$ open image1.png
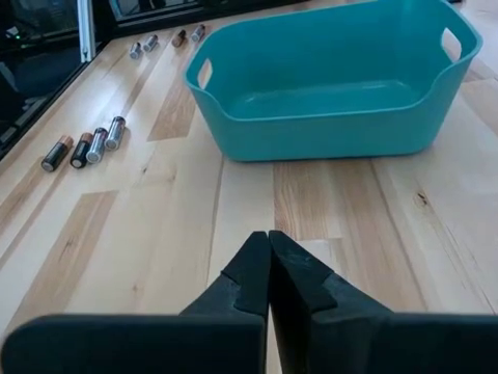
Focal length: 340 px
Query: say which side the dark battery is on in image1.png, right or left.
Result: left
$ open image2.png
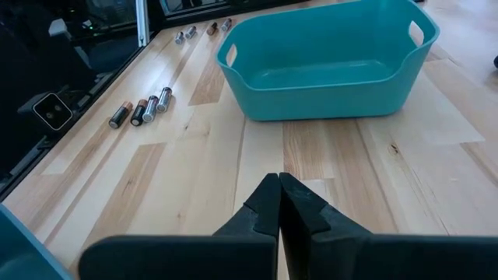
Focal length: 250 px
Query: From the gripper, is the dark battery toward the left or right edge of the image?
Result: left
